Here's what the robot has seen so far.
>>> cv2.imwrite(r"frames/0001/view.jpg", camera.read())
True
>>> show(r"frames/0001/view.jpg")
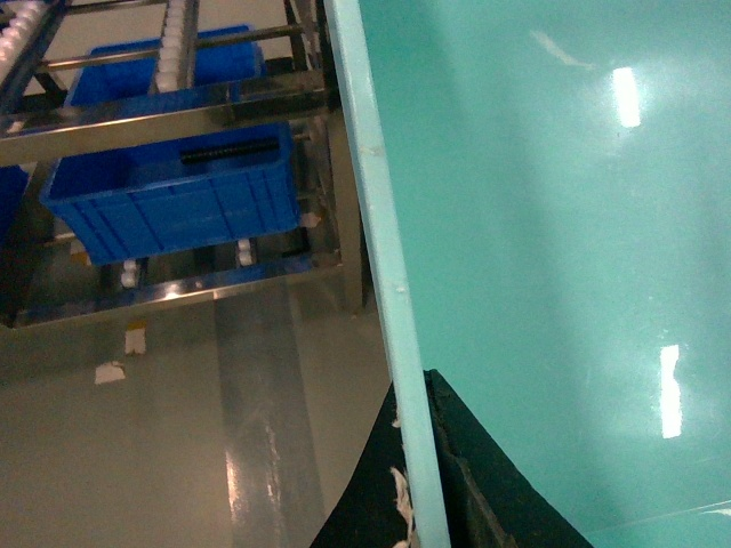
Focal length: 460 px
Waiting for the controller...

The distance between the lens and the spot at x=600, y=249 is 17.2 cm.
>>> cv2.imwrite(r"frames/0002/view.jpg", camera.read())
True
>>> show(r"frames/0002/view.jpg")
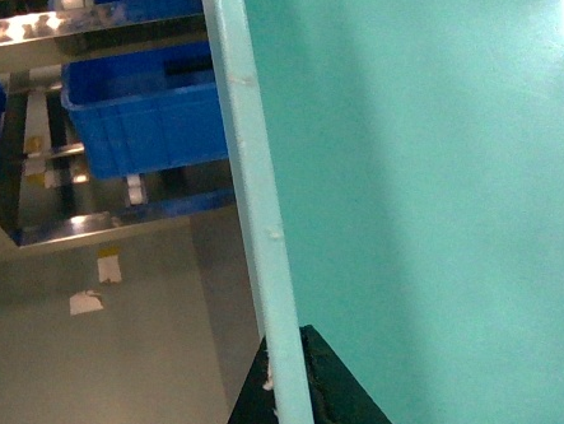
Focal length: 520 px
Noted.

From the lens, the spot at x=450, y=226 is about 17.7 cm away.
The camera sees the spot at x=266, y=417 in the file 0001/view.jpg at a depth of 100.3 cm.
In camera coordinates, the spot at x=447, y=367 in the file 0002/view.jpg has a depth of 16.6 cm.
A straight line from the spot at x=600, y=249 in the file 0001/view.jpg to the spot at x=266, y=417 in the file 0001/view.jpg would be 94.2 cm long.
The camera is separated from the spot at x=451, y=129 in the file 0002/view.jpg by 18.1 cm.
